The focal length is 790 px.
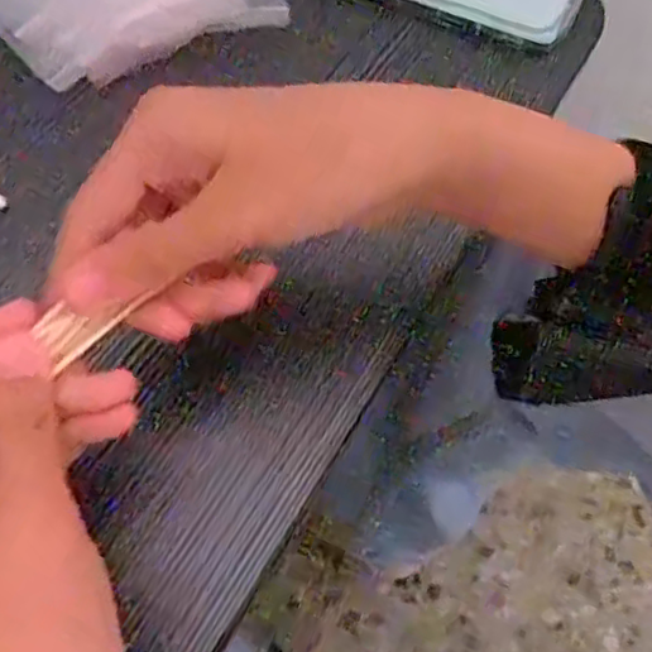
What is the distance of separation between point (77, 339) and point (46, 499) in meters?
0.048

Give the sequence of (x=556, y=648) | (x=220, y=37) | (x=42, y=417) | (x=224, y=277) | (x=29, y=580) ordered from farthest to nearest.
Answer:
1. (x=556, y=648)
2. (x=220, y=37)
3. (x=224, y=277)
4. (x=42, y=417)
5. (x=29, y=580)

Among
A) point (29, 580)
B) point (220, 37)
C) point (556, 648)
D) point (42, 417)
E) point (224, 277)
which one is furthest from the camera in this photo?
point (556, 648)

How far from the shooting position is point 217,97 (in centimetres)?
24.1

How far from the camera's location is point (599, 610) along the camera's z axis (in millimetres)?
726

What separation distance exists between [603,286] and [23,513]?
0.193 meters

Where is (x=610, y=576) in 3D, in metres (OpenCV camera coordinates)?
(0.260, 0.226, 0.735)

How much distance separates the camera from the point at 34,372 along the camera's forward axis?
22.7cm

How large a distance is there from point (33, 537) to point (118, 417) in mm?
40

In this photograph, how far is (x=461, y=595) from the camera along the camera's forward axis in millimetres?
730

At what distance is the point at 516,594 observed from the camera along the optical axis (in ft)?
2.405

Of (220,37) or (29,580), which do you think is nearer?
(29,580)

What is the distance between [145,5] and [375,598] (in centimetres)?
55.4

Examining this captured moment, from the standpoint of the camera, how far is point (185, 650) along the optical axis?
261 mm

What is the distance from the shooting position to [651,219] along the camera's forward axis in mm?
254

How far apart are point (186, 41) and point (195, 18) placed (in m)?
0.013

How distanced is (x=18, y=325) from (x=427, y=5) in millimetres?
252

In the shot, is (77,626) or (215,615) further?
(215,615)

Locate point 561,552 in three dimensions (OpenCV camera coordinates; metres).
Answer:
(0.218, 0.207, 0.746)

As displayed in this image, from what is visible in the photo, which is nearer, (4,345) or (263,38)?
(4,345)

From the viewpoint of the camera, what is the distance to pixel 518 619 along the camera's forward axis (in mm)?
723

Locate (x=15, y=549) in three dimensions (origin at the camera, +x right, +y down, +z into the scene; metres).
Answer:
(-0.075, 0.053, 0.202)

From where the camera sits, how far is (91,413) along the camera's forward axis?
0.232 metres
